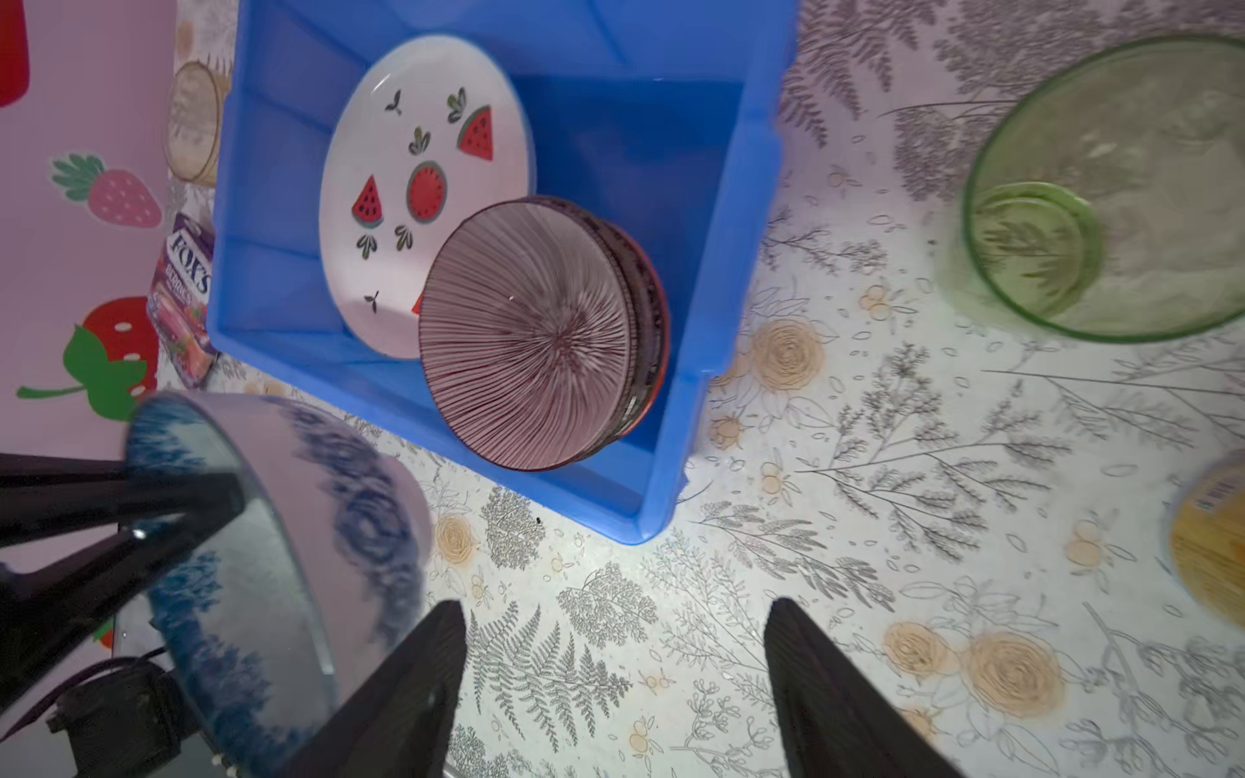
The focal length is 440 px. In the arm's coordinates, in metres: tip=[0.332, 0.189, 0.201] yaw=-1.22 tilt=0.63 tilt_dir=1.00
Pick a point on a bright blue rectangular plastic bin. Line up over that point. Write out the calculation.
Bright blue rectangular plastic bin: pixel (646, 82)
Where the gripper would land: (735, 473)
Error right in the image ≈ -0.051 m
Error up in the image ≈ 0.231 m
Image right, in the arm's axes = (cos(yaw), sin(yaw)) = (cos(-1.22), sin(-1.22)) = (0.344, -0.939)
Image up, in the arm's axes = (-sin(yaw), cos(yaw)) = (0.939, 0.344)
Move = error right × image right + error up × image up = -0.051 × (0.344, -0.939) + 0.231 × (0.939, 0.344) = (0.199, 0.127) m
New position = tip + move = (0.332, 0.189) + (0.199, 0.127) = (0.531, 0.316) m
Distance to move = √(0.199² + 0.127²) = 0.236 m
Lined up before moving (within 0.02 m)? 0.236 ≥ 0.02, so no
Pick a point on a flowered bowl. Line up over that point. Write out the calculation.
Flowered bowl: pixel (313, 606)
Where the gripper would land: (735, 473)
Error right in the image ≈ -0.065 m
Error up in the image ≈ 0.002 m
Image right, in the arm's axes = (cos(yaw), sin(yaw)) = (cos(-1.22), sin(-1.22)) = (0.344, -0.939)
Image up, in the arm's axes = (-sin(yaw), cos(yaw)) = (0.939, 0.344)
Move = error right × image right + error up × image up = -0.065 × (0.344, -0.939) + 0.002 × (0.939, 0.344) = (-0.020, 0.062) m
New position = tip + move = (0.332, 0.189) + (-0.020, 0.062) = (0.312, 0.251) m
Distance to move = √((-0.020)² + 0.062²) = 0.065 m
Lined up before moving (within 0.02 m)? 0.065 ≥ 0.02, so no
